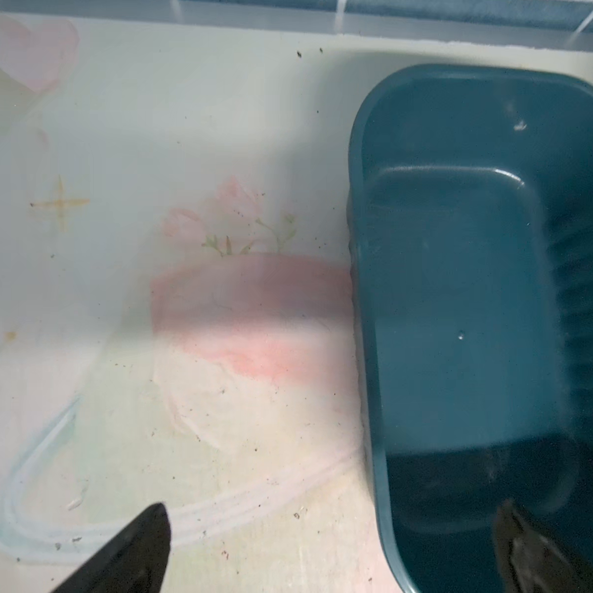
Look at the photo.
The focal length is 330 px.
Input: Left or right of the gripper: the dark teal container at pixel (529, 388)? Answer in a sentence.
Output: From the hand's current position, the dark teal container is to the right.
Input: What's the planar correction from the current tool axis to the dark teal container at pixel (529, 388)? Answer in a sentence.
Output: To line the gripper up with the dark teal container at pixel (529, 388) in its own frame, it should move 13.5 centimetres right and 5.0 centimetres down.
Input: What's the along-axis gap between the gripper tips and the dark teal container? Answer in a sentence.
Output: Measured along the approach axis, the fingertips are short of the dark teal container by 11.7 centimetres.
